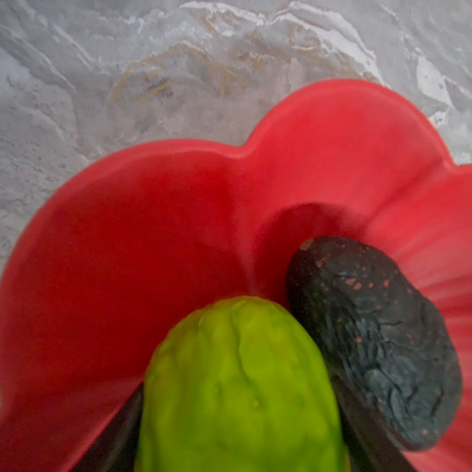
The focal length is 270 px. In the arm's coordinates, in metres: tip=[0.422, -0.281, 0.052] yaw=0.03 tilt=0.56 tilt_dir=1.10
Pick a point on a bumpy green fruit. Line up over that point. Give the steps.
Bumpy green fruit: at (236, 388)
Spot straight below the gripper: (236, 395)
Error right in the picture: about -0.009 m
Error up in the picture: about 0.016 m
Picture right, in the arm's axes = (cos(yaw), sin(yaw)) = (cos(0.03), sin(0.03)) = (1.000, 0.030)
Picture up, in the arm's axes = (-sin(yaw), cos(yaw)) = (-0.030, 1.000)
Move = error right * picture right + error up * picture up = -0.009 * (1.000, 0.030) + 0.016 * (-0.030, 1.000) = (-0.009, 0.016) m
New position = tip + move = (0.422, -0.281) + (-0.009, 0.016) = (0.413, -0.265) m
Distance to move = sqrt((-0.009)^2 + 0.016^2) = 0.018 m
Lined up before the move (within 0.02 m)? 0.018 < 0.02, so yes
